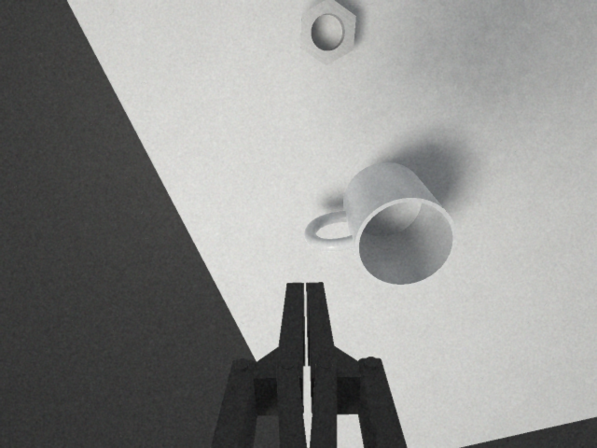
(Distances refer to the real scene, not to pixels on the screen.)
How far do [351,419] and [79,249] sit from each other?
1164 millimetres

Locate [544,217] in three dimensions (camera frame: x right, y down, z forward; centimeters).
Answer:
(22.7, -0.6, 37.4)

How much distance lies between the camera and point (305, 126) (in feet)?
1.11

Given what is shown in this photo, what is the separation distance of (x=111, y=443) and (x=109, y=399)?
10.35 inches

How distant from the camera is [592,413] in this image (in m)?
0.48

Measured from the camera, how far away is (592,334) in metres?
0.43

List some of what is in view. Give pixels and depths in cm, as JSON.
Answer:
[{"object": "nut", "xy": [346, 31], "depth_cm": 29.0}, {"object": "mug", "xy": [394, 232], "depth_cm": 37.6}]

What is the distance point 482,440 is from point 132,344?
52.03 inches

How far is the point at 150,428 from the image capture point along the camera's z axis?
1692 mm

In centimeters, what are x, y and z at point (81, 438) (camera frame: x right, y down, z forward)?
(-92.0, 90.8, 171.7)

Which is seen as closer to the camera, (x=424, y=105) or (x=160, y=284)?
(x=424, y=105)

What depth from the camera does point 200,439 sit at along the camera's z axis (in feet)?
5.64

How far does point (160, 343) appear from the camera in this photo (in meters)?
1.50

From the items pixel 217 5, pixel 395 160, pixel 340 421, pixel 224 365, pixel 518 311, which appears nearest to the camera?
pixel 217 5

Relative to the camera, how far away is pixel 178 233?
4.292ft

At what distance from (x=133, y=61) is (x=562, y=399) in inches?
22.40

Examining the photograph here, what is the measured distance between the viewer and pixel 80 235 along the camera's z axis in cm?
131.2

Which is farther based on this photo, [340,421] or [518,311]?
[340,421]
